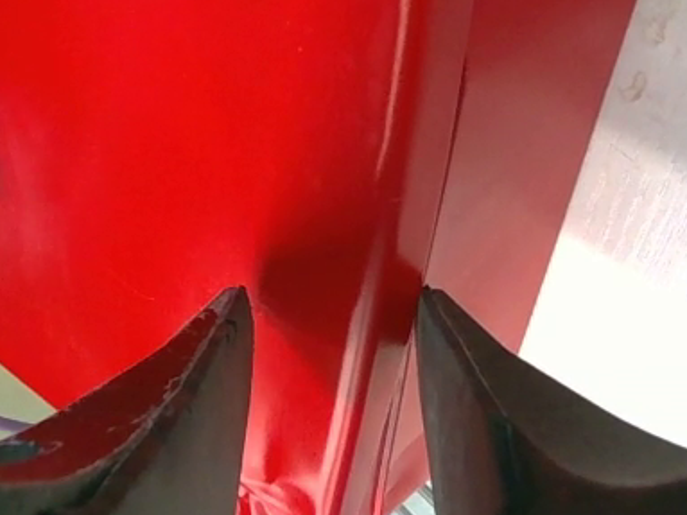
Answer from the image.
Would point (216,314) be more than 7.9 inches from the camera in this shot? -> Nope
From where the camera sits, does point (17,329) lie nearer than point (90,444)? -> Nope
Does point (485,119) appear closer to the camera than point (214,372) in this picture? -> Nope
